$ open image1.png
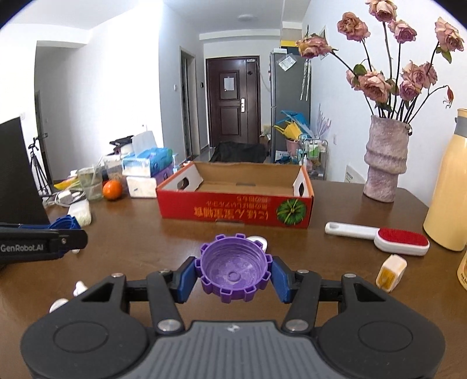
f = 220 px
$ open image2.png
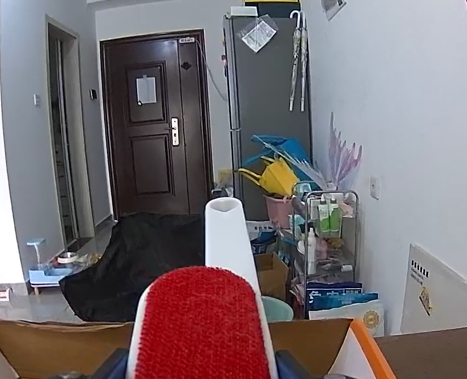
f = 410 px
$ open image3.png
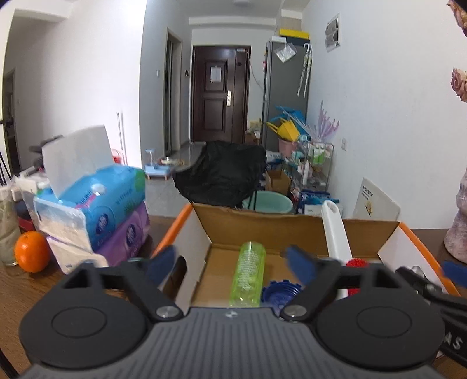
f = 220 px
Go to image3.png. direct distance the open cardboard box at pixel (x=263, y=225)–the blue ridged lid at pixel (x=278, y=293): 0.098 metres
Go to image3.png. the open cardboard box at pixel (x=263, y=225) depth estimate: 0.291 metres
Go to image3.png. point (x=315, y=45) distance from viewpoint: 2.011 metres
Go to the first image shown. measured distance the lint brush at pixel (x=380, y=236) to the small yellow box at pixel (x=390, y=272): 0.117 metres
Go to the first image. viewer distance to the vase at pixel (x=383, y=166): 0.475 metres
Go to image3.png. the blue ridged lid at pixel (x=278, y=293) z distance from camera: 0.221 metres
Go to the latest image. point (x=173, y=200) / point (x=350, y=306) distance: 2.136 metres
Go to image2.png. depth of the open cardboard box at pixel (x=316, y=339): 0.290 metres
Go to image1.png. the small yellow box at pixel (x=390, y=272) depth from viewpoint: 0.243 metres
